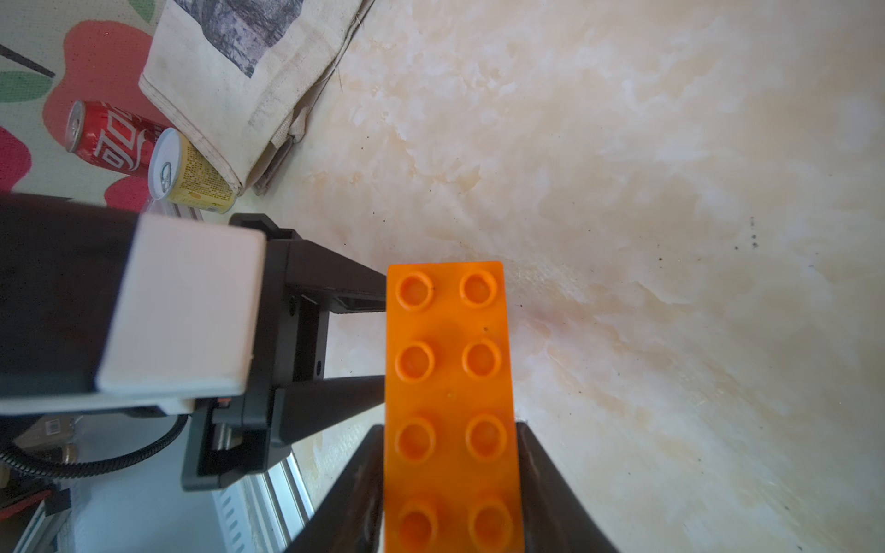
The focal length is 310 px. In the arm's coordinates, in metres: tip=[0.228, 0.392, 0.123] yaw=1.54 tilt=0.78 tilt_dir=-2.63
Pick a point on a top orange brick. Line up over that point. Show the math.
Top orange brick: at (450, 383)
Spot straight below the gripper: (446, 443)
Error right in the image ≈ 0.010 m
Error up in the image ≈ 0.020 m
Image right, in the arm's axes = (cos(yaw), sin(yaw)) = (cos(1.54), sin(1.54)) = (0.031, 1.000)
Image up, in the arm's axes = (-sin(yaw), cos(yaw)) = (-1.000, 0.031)
Move = error right × image right + error up × image up = 0.010 × (0.031, 1.000) + 0.020 × (-1.000, 0.031) = (-0.020, 0.011) m
Goal = tip + move = (0.228, 0.392) + (-0.020, 0.011) = (0.208, 0.403) m
Distance to move = √((-0.020)² + 0.011²) = 0.023 m
Lined up to begin with (within 0.02 m)? 0.023 ≥ 0.02, so no
